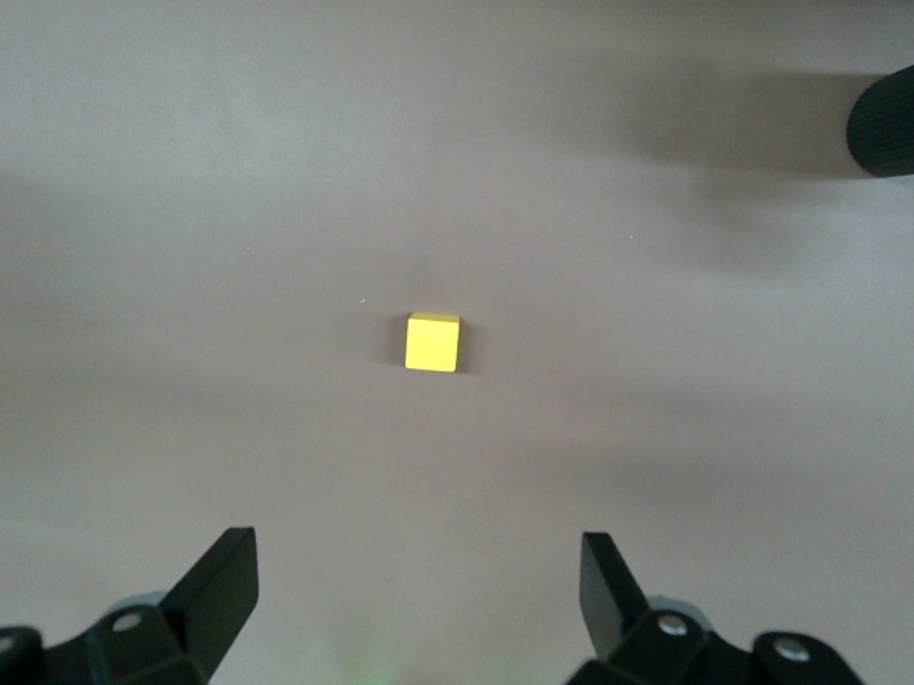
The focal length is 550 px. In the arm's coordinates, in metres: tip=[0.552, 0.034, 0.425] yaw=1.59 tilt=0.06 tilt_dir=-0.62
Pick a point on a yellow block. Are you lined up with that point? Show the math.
Yellow block: at (433, 334)
Spot straight below the gripper: (461, 333)
Offset right in the picture ≈ -0.026 m
Offset up in the picture ≈ 0.006 m
Picture right, in the arm's axes = (cos(yaw), sin(yaw)) = (cos(1.59), sin(1.59)) = (-0.019, 1.000)
Picture up, in the arm's axes = (-sin(yaw), cos(yaw)) = (-1.000, -0.019)
Move = offset right × picture right + offset up × picture up = -0.026 × (-0.019, 1.000) + 0.006 × (-1.000, -0.019) = (-0.006, -0.026) m
New position = tip + move = (0.552, 0.034) + (-0.006, -0.026) = (0.546, 0.008) m
Distance to move = √((-0.006)² + (-0.026)²) = 0.027 m
Lined up (within 0.02 m)? 0.027 ≥ 0.02, so no
